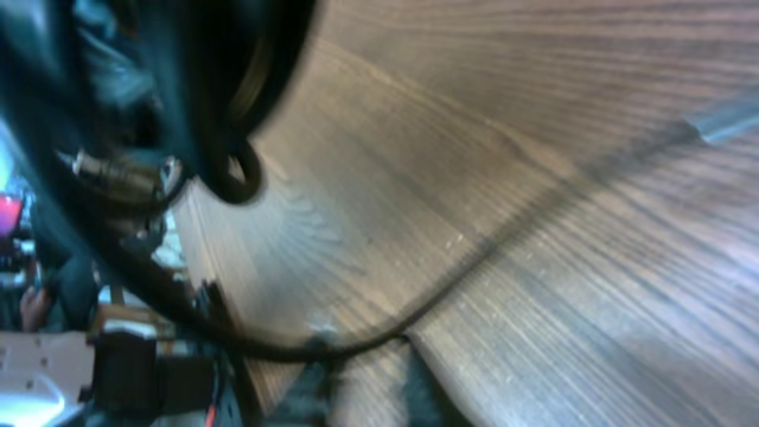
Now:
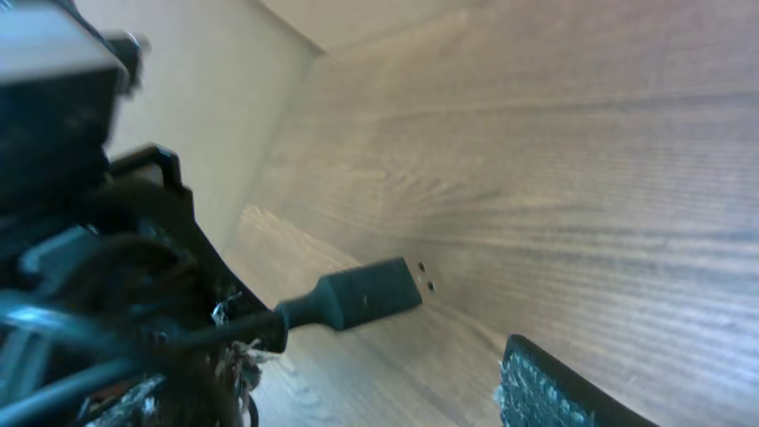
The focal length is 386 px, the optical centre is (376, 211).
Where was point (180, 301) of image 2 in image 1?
moved
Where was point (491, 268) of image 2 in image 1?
[538, 64]
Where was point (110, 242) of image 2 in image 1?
moved
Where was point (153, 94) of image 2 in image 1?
out of view
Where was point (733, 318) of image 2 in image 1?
out of view
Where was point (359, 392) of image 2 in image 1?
[357, 200]
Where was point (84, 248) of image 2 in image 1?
moved
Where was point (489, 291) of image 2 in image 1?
[529, 91]
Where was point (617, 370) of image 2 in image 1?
[678, 180]
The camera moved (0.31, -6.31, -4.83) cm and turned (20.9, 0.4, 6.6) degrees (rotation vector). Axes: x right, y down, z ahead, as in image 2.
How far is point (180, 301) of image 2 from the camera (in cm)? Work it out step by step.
In image 1: it moved, so can't triangulate
Depth ≈ 13.0 cm
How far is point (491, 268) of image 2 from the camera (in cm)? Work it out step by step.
In image 1: (538, 64)
Lens distortion: small
Without the rotation = (538, 64) rotated by (-20.9, -0.4, -6.6) degrees = (514, 195)
Disparity in y = 195 - 268 = -73 px
Pixels from centre = 195 - 211 = -16 px
Depth = (focal length * move down - pixels from centre * move ahead) / disparity = (386 * (-6.31) - (-16) * (-4.83)) / (-73) = (-2435.66 - 77.28) / (-73) = -2512.94 / (-73) = 34.4 cm
